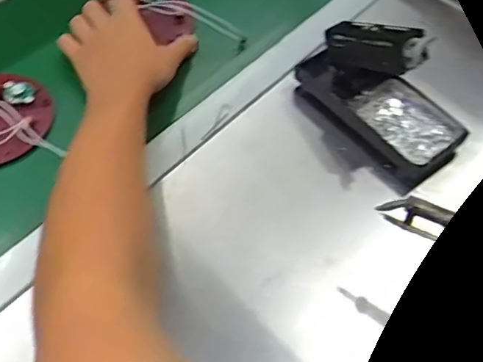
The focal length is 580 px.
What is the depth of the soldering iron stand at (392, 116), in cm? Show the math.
Endpoints: (326, 29), (456, 153)
Actual span ≈ 17.1 cm
Apparent span = √((456 − 326)² + (153 − 29)²) = 180 px
Distance = focal length × actual span / apparent span = 580 × 17.1 / 180 = 55.1 cm
